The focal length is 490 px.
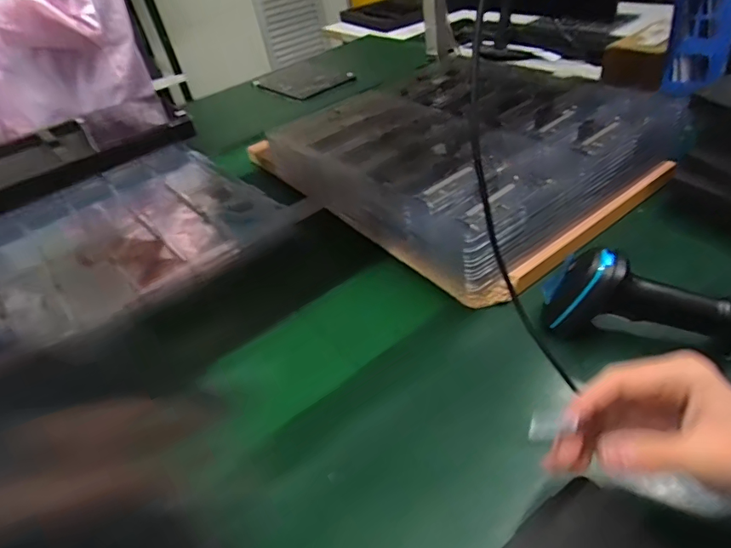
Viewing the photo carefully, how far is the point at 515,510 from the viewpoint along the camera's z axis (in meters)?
0.340

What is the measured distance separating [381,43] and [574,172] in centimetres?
102.1

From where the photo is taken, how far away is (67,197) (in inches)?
32.32

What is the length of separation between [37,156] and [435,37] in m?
0.857

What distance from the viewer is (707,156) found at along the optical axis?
531 millimetres

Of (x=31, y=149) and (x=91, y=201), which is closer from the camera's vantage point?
(x=91, y=201)

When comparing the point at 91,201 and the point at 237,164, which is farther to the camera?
the point at 237,164

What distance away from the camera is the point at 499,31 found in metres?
1.109

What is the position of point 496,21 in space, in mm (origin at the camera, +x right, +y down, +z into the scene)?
(310, -595, 1129)

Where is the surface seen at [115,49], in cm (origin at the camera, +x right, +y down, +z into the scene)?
(-55.6, -50.1, 112.6)

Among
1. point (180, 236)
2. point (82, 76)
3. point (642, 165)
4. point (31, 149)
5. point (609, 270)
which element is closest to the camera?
point (609, 270)

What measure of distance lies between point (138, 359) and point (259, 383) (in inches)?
5.45

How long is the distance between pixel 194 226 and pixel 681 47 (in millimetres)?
838

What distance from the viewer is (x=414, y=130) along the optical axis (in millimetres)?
657

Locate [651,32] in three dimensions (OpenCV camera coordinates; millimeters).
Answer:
(553, -466, 905)

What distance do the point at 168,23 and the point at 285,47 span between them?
0.568m

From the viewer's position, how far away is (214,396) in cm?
48.9

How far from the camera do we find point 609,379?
0.289 meters

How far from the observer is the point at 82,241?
71.8 centimetres

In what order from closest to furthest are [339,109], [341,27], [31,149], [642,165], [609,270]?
[609,270] → [642,165] → [339,109] → [31,149] → [341,27]

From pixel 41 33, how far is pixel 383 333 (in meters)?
0.958

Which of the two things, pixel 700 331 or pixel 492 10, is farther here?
pixel 492 10

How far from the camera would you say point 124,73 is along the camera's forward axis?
45.20 inches
